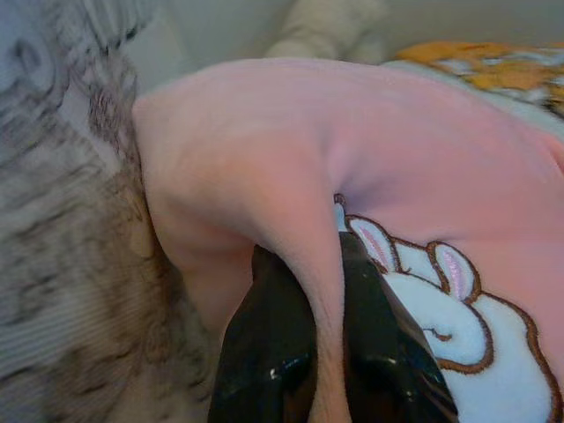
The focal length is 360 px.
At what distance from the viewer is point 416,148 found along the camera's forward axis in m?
0.126

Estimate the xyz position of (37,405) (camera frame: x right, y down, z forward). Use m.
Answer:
(-0.067, 0.052, 0.096)

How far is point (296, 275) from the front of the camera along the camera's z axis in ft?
0.214

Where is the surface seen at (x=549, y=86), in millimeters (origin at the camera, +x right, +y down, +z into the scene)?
(660, -313, 888)

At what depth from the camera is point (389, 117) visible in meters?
0.129

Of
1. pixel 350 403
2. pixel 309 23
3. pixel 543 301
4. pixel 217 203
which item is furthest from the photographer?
pixel 309 23

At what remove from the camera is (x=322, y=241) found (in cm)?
6.7

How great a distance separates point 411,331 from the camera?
0.061 m

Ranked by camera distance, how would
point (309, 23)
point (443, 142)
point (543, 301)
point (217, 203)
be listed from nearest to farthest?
point (217, 203)
point (543, 301)
point (443, 142)
point (309, 23)

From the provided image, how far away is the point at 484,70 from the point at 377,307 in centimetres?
113.6

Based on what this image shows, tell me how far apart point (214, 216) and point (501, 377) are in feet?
0.252

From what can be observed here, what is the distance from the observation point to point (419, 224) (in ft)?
0.383

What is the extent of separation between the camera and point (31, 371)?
9.6cm

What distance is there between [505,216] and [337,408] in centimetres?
10.3

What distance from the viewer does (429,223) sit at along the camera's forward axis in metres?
0.118

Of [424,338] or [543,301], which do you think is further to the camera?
[543,301]

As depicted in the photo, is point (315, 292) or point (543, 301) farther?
point (543, 301)

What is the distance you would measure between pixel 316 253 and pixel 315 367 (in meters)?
0.019

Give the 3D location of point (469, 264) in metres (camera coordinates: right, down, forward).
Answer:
(0.058, 0.017, 0.112)

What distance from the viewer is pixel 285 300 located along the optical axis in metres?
0.063

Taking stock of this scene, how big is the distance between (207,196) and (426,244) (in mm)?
71

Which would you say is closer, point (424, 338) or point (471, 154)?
point (424, 338)

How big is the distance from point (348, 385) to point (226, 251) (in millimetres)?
49
